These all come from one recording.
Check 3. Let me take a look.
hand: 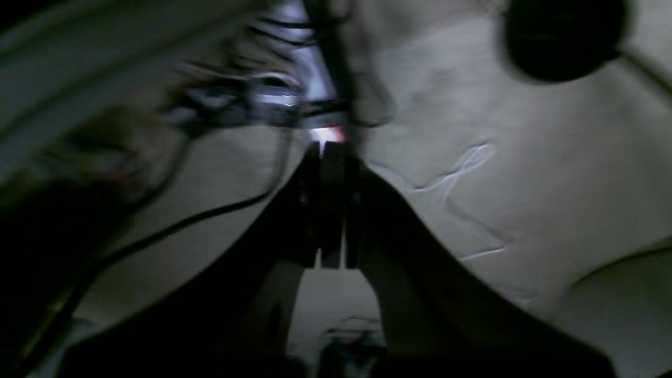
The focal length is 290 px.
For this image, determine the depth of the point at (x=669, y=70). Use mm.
513 mm
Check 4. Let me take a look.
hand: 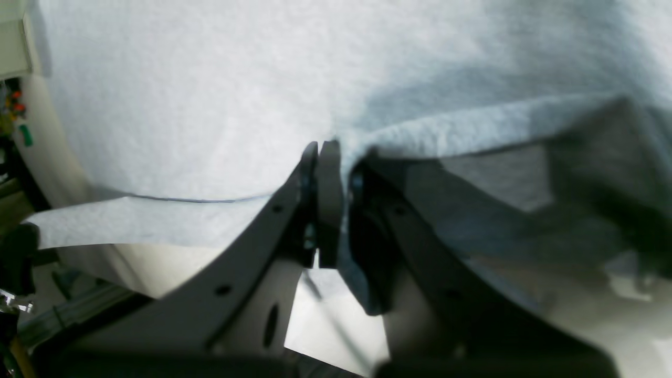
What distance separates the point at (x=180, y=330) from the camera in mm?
49 mm
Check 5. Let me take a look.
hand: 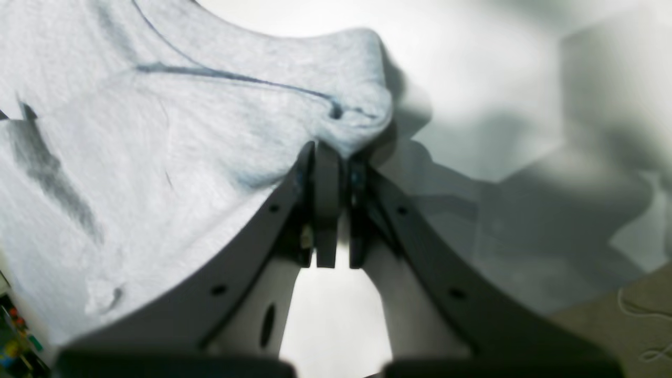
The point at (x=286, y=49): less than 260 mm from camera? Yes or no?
Yes
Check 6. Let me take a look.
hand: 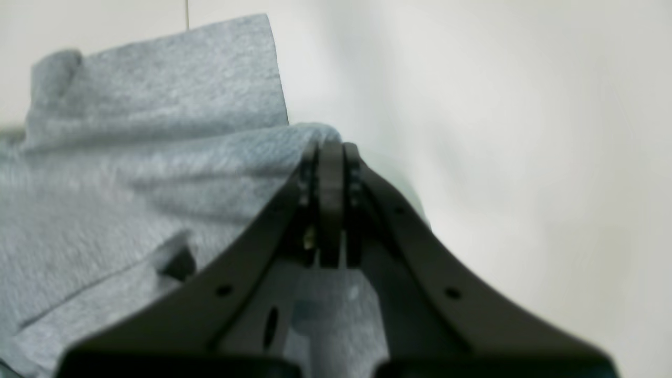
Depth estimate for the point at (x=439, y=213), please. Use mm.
198 mm
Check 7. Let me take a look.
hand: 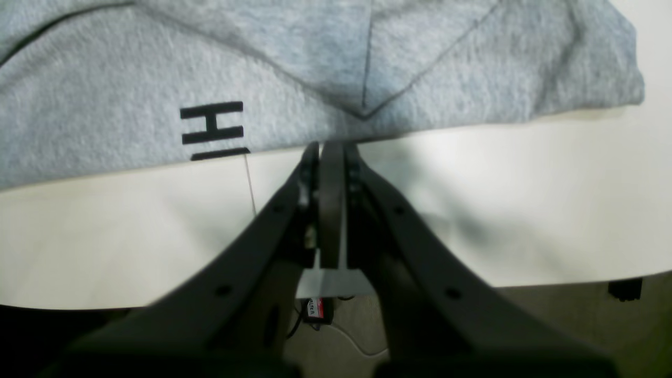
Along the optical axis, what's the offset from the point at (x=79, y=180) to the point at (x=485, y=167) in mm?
-30 mm
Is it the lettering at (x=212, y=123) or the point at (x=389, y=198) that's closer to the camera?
The point at (x=389, y=198)
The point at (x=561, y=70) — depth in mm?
118 mm
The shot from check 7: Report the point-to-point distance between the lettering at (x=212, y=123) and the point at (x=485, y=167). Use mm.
133 mm
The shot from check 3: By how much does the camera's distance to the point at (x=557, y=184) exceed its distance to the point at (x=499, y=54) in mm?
171 mm
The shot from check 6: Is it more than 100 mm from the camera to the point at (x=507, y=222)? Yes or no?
Yes
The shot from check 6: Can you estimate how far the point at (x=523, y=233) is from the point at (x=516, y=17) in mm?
151 mm
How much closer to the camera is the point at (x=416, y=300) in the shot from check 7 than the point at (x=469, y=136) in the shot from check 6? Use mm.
142 mm
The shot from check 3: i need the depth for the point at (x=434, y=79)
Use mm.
586 mm
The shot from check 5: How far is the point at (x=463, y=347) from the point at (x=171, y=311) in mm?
52 mm
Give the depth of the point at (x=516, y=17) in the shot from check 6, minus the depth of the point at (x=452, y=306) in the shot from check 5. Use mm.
146 mm
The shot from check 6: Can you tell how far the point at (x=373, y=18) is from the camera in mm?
201 mm
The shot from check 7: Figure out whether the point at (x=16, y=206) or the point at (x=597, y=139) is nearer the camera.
The point at (x=597, y=139)
